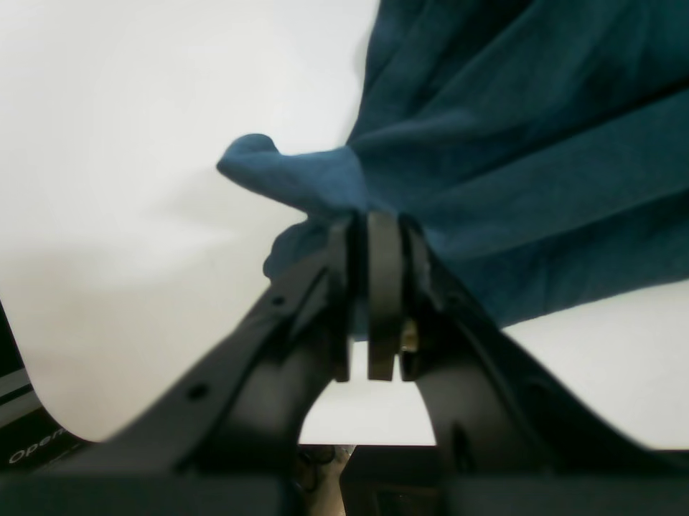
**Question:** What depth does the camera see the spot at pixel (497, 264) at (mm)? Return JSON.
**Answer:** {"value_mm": 147}

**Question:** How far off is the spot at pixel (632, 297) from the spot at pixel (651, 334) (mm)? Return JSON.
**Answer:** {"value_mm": 16}

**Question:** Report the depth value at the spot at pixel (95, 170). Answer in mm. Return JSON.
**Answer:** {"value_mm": 246}

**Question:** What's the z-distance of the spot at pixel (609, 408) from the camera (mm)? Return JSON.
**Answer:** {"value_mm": 146}

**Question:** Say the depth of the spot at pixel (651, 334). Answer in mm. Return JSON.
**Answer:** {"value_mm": 135}

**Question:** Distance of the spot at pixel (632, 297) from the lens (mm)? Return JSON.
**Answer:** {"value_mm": 135}

